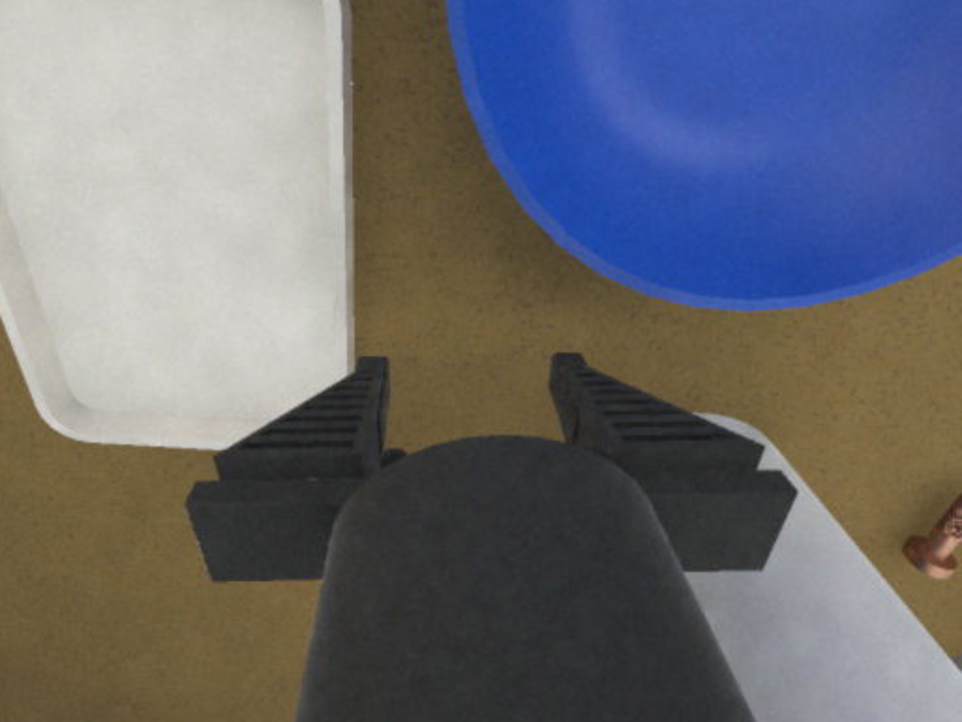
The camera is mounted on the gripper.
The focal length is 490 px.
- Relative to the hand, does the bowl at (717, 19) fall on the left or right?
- Right
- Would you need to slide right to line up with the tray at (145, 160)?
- No
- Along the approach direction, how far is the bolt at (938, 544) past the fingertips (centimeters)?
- 1.2 centimeters
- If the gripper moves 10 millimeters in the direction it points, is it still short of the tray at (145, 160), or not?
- Yes
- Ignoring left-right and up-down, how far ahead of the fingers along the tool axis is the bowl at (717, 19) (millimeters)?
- 19 millimeters
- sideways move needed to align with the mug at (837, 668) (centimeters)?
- 7.6 centimeters to the right
